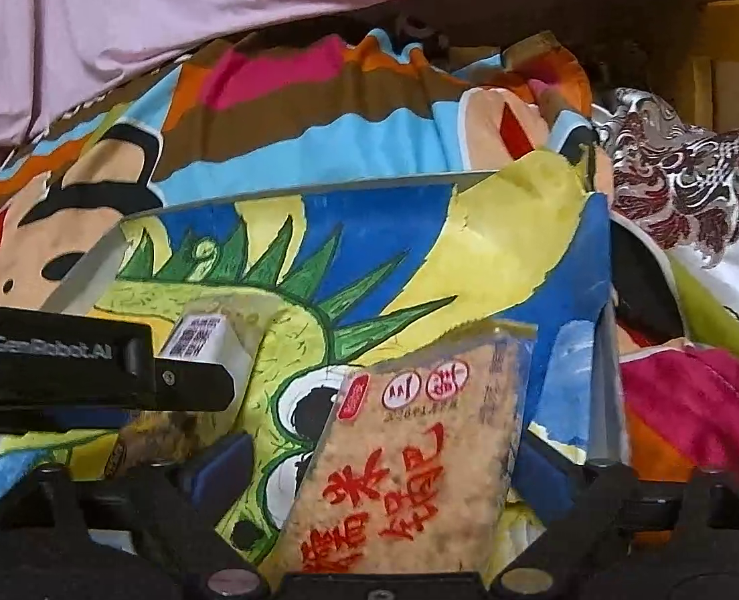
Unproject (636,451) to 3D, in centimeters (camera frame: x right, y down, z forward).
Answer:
(8.2, 4.6, 13.2)

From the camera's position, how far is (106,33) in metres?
0.538

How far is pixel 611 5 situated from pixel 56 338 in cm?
63.7

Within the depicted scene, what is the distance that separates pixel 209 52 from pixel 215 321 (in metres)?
0.364

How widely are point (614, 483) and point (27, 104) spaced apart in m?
0.913

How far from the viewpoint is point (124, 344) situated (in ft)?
0.420

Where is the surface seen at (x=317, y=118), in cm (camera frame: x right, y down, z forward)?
(-4.0, -14.0, 36.7)

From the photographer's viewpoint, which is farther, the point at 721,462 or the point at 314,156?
the point at 314,156

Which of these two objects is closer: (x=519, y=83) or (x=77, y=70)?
(x=519, y=83)

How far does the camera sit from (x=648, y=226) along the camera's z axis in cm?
23.9

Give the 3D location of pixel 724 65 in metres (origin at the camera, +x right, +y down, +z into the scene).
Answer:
(0.319, -0.217, 0.331)

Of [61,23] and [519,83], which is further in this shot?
[61,23]

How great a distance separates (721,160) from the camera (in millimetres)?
217

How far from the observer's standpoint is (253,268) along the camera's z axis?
313 millimetres

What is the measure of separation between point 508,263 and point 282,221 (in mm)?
152

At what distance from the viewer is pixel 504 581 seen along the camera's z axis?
0.176 ft

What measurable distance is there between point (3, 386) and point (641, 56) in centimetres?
63.4

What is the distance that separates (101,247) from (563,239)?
0.333 metres

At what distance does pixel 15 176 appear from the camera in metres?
0.489

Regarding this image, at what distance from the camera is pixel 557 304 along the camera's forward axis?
20.1 cm

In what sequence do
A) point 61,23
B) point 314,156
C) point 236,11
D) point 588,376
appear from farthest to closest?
point 61,23 > point 236,11 > point 314,156 > point 588,376

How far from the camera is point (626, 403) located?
145 millimetres

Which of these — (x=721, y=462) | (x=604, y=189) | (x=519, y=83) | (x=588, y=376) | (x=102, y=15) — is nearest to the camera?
(x=721, y=462)
